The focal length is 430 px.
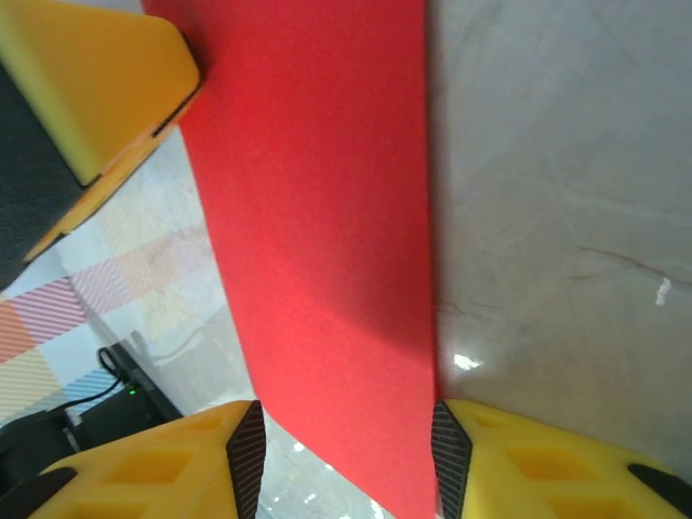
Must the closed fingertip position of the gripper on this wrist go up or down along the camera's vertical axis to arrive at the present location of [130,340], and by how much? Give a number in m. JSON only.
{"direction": "down", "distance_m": 0.043}

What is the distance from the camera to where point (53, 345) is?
0.65 metres

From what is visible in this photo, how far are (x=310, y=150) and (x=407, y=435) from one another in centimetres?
7.6

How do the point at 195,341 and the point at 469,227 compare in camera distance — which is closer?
the point at 469,227

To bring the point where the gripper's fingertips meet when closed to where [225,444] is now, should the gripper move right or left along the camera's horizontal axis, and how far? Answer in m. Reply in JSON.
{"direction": "left", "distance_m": 0.020}

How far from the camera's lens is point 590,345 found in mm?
63

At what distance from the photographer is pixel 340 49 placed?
2.90 inches

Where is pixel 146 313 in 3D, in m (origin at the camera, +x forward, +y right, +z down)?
(0.300, -0.138, 0.037)

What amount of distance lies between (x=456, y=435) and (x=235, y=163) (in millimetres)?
87

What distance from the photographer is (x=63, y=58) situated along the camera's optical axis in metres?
0.08

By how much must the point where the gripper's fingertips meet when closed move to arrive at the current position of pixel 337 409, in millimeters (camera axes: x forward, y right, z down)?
(42, -2, 12)

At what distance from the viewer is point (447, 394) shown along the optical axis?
0.09 meters

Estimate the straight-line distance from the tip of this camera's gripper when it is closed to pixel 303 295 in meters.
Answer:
0.04

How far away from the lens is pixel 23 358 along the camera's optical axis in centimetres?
62.4

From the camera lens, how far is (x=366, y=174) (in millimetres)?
82

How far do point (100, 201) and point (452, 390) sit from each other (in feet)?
0.36

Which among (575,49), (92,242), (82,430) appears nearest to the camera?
(575,49)

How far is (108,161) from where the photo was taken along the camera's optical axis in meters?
0.09

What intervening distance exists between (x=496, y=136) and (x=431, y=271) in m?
0.03

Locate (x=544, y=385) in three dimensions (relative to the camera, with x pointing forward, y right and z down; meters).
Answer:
(0.073, 0.035, 0.022)

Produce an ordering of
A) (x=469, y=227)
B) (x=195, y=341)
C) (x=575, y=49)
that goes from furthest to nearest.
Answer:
(x=195, y=341), (x=469, y=227), (x=575, y=49)

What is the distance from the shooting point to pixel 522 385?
0.251 feet

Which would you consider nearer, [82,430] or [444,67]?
[444,67]

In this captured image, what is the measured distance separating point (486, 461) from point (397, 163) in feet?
0.17

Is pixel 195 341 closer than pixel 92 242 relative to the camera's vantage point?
Yes

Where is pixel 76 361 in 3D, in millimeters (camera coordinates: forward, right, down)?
(679, -427, 162)

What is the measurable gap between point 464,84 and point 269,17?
4.5 centimetres
